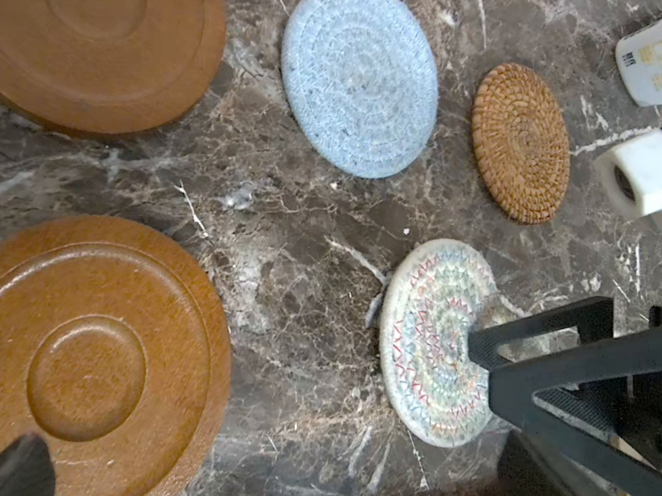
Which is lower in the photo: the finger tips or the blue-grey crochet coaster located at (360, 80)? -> the finger tips
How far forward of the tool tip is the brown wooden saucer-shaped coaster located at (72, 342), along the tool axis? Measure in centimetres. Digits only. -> 6.4
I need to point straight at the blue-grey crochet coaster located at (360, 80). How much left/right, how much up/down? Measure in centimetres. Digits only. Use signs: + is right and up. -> [+4.6, +3.2]
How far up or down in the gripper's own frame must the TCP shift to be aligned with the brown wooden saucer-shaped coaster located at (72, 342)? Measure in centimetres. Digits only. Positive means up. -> -2.9
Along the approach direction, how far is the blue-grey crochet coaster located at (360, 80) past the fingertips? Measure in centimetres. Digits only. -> 18.5
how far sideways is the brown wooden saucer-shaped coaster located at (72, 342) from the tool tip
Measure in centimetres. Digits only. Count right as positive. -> -7.4
